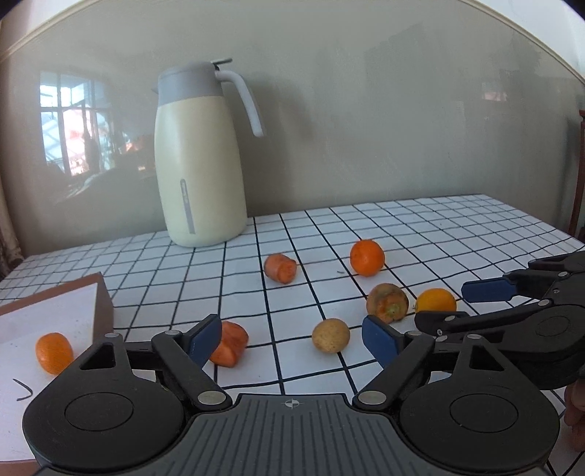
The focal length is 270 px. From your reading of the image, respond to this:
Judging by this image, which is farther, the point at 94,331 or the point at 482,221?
the point at 482,221

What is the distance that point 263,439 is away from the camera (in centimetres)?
4.7

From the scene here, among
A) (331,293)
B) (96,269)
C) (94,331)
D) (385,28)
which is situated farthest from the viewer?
(385,28)

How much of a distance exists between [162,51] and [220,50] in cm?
11.6

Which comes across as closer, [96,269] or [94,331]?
[94,331]

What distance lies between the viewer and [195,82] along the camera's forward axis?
0.306 metres

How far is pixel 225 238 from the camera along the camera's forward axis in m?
0.402

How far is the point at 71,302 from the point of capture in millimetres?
226

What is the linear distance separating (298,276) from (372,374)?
5.98 inches

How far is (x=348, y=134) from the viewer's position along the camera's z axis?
0.500 m

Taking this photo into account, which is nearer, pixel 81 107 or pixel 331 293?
pixel 331 293

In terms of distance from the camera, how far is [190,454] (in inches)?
1.61

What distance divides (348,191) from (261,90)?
0.880 feet

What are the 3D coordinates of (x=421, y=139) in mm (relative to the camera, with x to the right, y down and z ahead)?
(286, -254, 524)

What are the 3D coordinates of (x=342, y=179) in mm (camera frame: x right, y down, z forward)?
(100, -151, 535)

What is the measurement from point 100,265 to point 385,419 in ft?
1.501

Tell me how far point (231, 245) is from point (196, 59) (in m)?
0.358

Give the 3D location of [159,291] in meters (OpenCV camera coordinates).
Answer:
(-0.157, 0.044, 0.293)

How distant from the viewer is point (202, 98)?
0.319m

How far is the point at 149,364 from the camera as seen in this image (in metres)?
0.082

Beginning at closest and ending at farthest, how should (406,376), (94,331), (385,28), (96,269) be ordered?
1. (406,376)
2. (94,331)
3. (96,269)
4. (385,28)

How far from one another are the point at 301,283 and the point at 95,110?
52.3 cm

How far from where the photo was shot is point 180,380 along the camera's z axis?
67 millimetres
